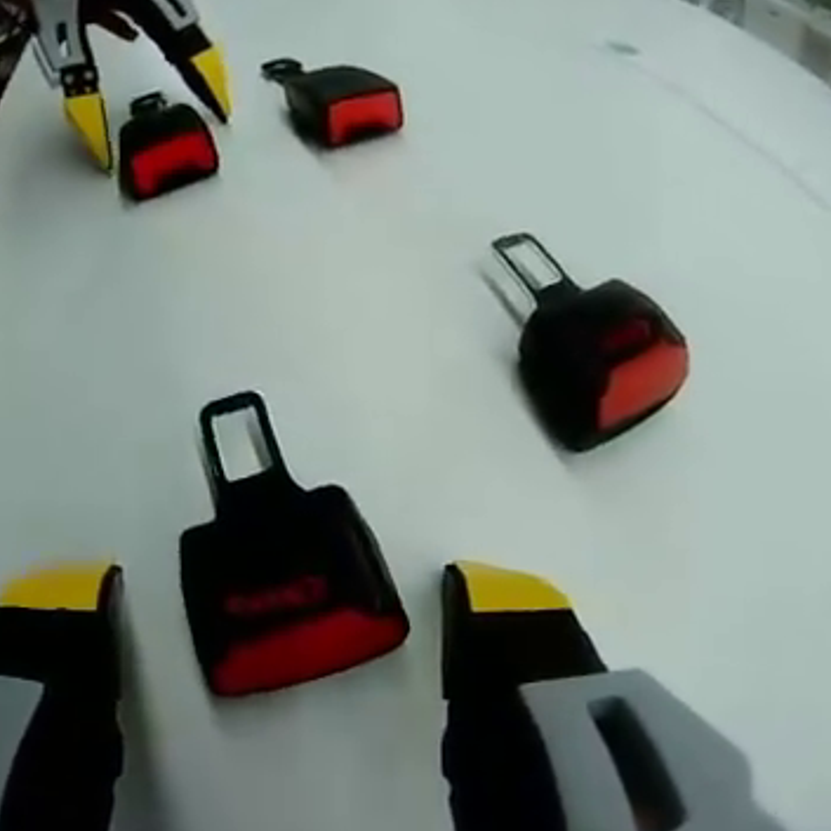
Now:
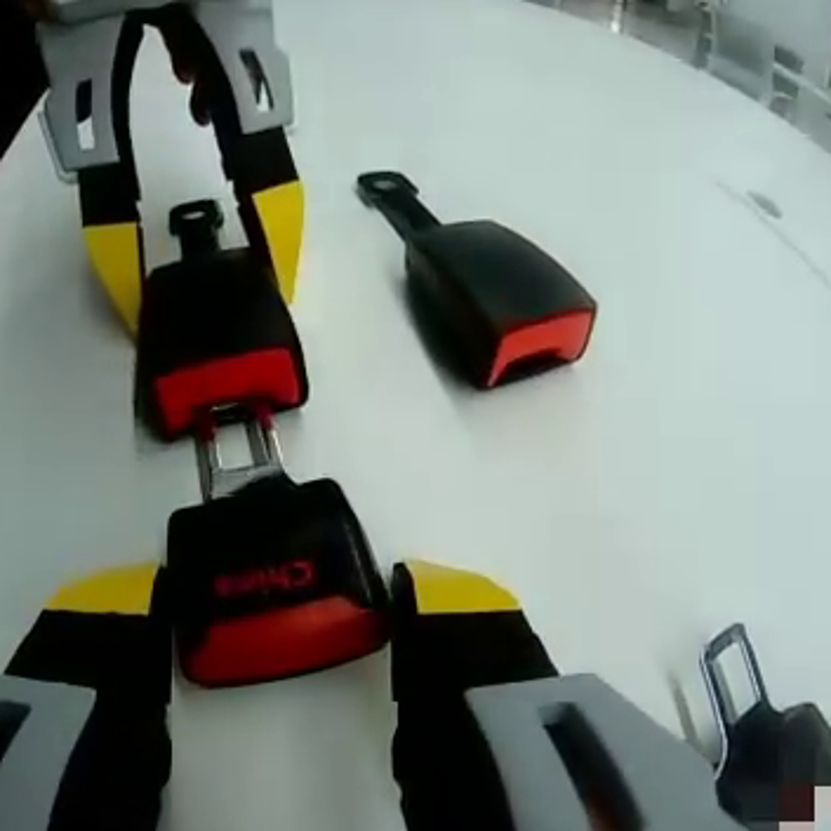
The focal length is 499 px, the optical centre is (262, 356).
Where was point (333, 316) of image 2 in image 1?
[241, 135]
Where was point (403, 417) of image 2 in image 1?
[283, 169]
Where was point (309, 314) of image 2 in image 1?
[226, 136]
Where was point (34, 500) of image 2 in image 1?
[56, 255]
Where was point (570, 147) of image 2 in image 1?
[439, 28]
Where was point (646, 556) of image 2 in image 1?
[459, 215]
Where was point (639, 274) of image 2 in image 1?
[472, 90]
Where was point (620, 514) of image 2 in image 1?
[435, 196]
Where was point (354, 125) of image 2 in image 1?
[265, 39]
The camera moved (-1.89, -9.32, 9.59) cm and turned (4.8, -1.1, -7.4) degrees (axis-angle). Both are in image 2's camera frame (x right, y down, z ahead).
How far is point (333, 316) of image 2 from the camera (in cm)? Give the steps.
In image 1: (241, 135)
Lens distortion: too large to triangulate
Depth ≈ 19.2 cm
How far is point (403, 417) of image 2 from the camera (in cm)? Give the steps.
In image 1: (283, 169)
Lens distortion: too large to triangulate
Depth ≈ 15.7 cm
